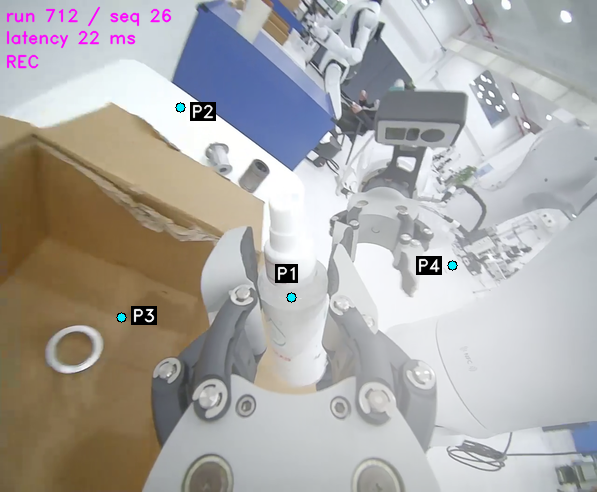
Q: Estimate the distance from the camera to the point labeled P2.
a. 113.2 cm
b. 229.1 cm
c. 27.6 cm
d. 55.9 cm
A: d.
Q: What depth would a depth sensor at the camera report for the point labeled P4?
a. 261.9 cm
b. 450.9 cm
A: b.
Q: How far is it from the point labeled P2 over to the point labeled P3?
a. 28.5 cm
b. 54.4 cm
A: b.
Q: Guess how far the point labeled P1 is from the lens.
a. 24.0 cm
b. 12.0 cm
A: b.
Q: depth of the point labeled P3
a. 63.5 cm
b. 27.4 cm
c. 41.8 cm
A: b.
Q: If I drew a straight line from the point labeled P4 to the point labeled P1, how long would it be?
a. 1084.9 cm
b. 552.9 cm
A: b.
